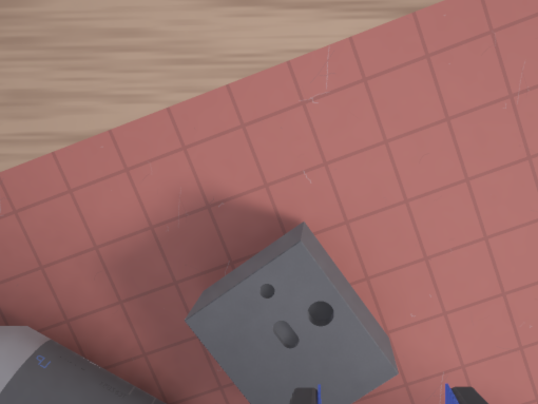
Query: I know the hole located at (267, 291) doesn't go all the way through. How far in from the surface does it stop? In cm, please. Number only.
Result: 0.3
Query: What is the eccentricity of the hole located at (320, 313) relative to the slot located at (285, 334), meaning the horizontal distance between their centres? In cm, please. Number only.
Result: 2.0
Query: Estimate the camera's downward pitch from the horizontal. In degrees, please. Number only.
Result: 78
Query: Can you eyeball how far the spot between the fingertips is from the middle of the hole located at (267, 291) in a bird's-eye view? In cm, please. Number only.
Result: 4.4
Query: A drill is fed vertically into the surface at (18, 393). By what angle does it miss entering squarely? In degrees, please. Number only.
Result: 36
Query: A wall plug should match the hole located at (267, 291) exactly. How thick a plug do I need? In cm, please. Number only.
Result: 0.7
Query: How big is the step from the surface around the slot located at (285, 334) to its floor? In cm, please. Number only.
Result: 0.3
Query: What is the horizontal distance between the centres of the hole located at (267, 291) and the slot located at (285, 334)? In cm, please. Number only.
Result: 2.3
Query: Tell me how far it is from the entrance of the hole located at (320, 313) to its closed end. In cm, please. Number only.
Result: 0.7
